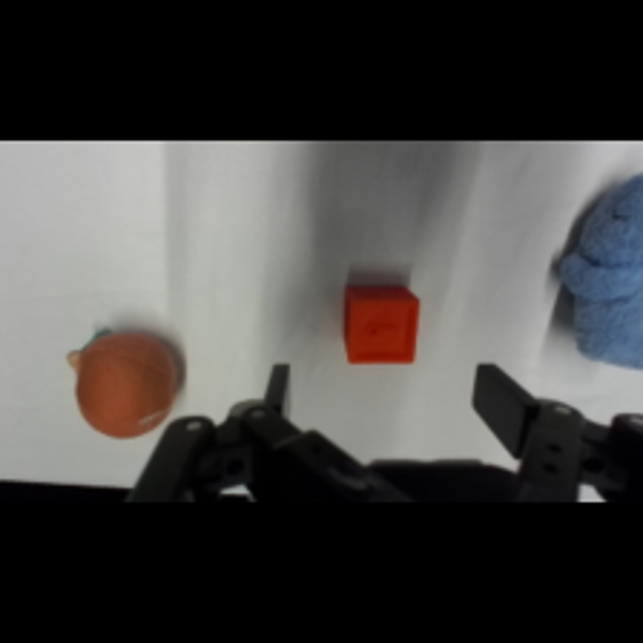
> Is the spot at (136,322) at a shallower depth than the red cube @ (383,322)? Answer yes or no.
No
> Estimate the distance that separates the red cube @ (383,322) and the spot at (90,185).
10.9 inches
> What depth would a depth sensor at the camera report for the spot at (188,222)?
12.1 inches
